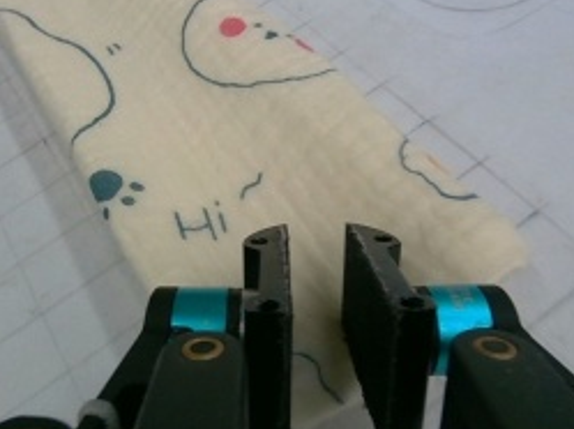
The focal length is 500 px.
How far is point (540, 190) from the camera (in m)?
0.126
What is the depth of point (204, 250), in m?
0.114
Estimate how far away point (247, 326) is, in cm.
7.1
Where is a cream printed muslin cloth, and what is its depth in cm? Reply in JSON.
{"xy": [229, 141], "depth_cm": 13.1}
